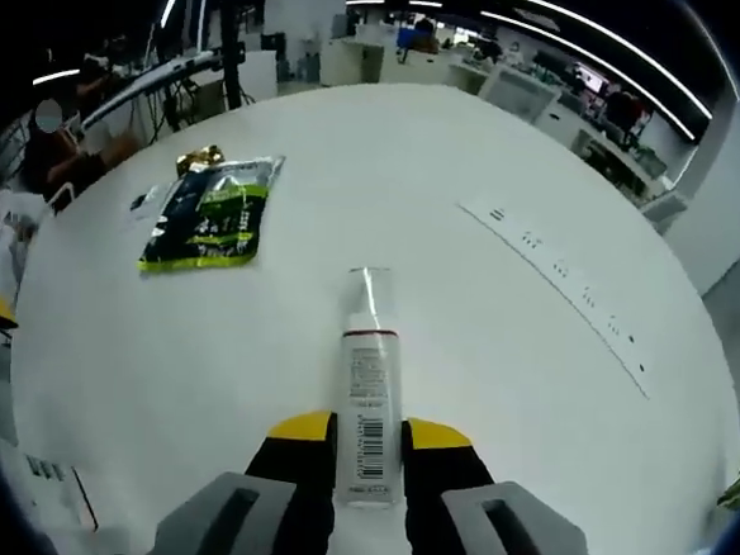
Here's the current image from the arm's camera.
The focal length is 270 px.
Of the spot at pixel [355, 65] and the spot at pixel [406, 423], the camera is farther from the spot at pixel [355, 65].
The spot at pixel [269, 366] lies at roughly 13.8 centimetres from the camera.
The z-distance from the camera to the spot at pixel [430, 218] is 22.9 centimetres.
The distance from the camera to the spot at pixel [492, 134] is 42.1 centimetres.
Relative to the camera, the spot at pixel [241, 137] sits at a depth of 30.9 centimetres.
